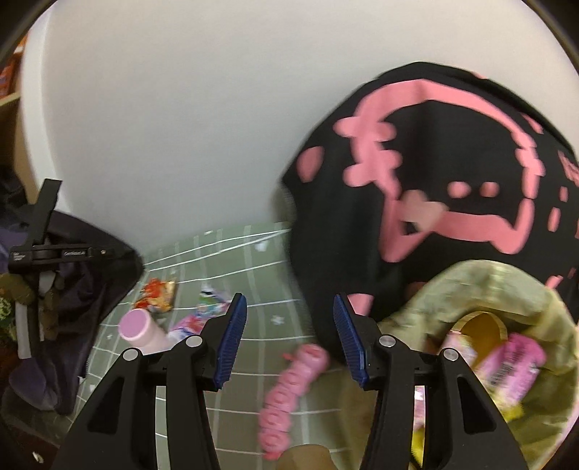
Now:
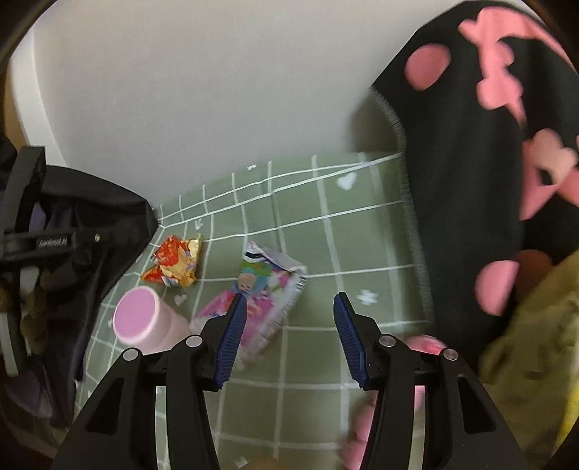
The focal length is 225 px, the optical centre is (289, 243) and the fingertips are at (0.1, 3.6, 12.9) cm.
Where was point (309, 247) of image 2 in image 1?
[241, 287]
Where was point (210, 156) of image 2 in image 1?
[180, 223]
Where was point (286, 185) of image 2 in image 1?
[228, 247]
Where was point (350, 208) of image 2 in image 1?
[265, 263]
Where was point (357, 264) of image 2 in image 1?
[269, 298]
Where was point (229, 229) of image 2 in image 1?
[194, 275]
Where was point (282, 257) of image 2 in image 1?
[224, 294]
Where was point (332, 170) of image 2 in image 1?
[256, 237]
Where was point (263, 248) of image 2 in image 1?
[214, 288]
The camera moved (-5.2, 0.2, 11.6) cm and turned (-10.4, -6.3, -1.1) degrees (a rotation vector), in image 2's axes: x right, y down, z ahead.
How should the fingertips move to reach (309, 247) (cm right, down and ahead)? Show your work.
Match in image 1: (241, 287)
Lens distortion: too large to triangulate
Estimated depth ≈ 20.2 cm
Right of the camera = (x − centre x) × depth ÷ focal length = (309 − 289) × 20.2 ÷ 225 = 1.8 cm
Down from the camera = (y − centre y) × depth ÷ focal length = (247 − 243) × 20.2 ÷ 225 = 0.4 cm
Offset = (right, down, depth) − fingertips = (1.8, 0.4, 20.2) − (0.1, 3.6, 12.9) = (1.7, -3.2, 7.3) cm
If I closed now, would that point be between the fingertips? no
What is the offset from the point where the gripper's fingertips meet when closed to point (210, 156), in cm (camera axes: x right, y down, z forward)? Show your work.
Match in image 1: (180, 223)
Lens distortion: too large to triangulate
Estimated depth ≈ 24.8 cm
Right of the camera ≈ -9.6 cm
Down from the camera ≈ -10.6 cm
Offset = (right, down, depth) − fingertips = (-9.6, -10.6, 24.8) − (0.1, 3.6, 12.9) = (-9.7, -14.2, 11.9) cm
If I closed now, would that point be between the fingertips? no
